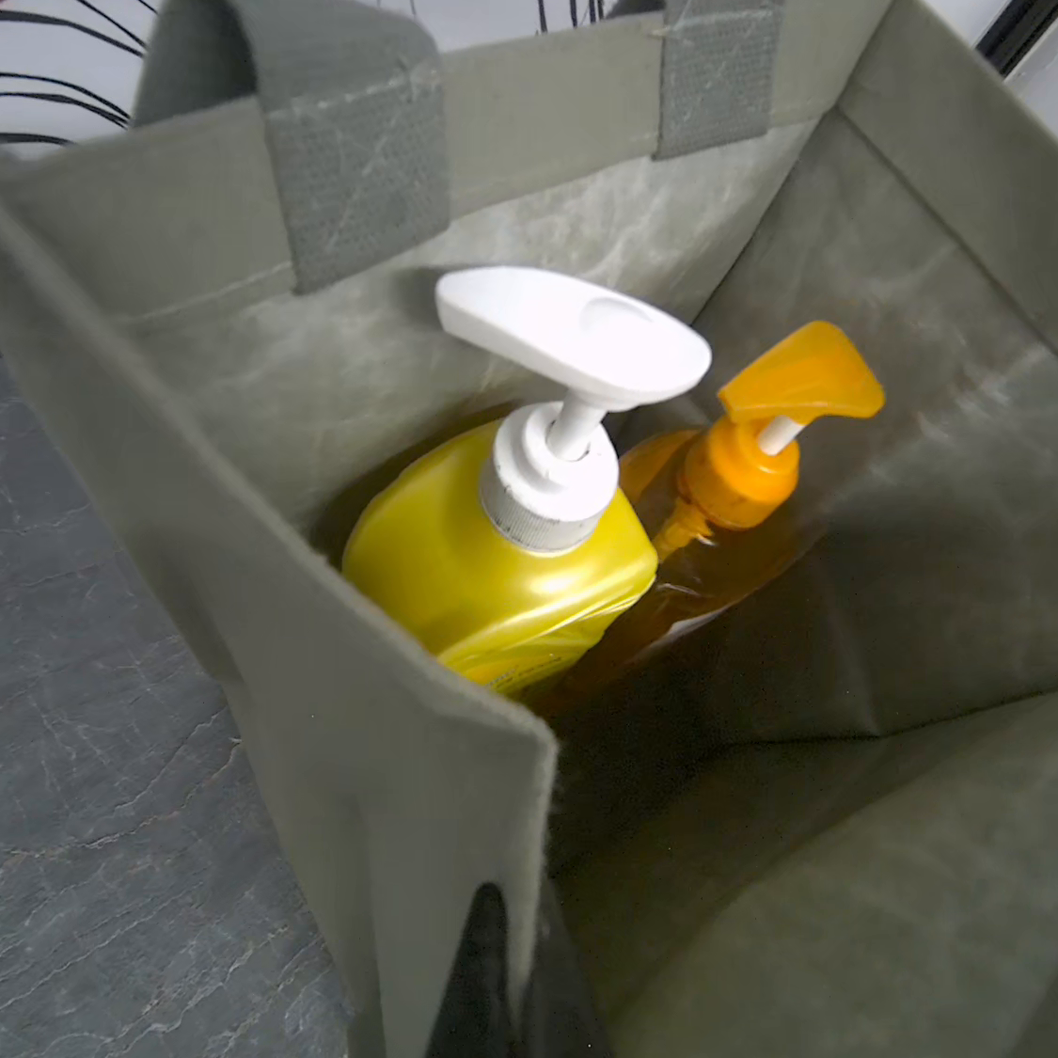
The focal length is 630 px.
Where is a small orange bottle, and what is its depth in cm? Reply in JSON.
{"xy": [710, 487], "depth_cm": 19.8}
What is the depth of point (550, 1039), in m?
0.065
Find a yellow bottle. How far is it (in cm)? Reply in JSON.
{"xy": [503, 554], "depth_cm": 17.1}
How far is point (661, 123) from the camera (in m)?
0.149
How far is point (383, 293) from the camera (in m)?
0.129
